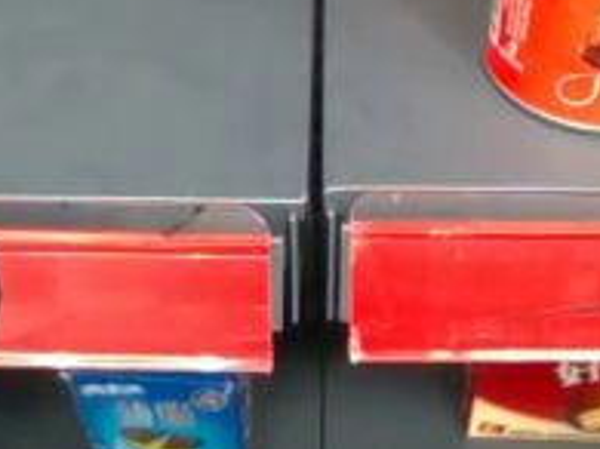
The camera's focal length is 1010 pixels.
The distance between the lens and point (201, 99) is 0.298 m.
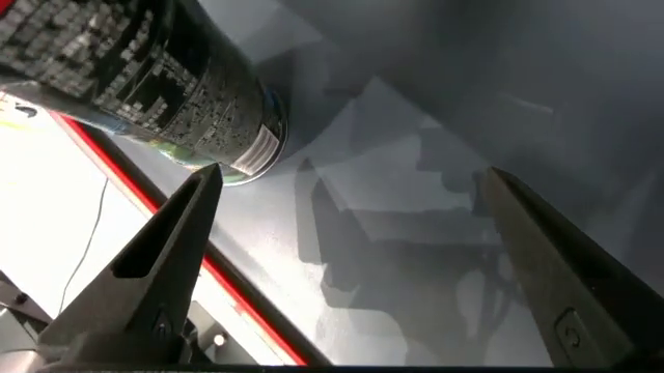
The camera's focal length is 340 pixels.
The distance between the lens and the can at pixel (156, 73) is 0.094 m.
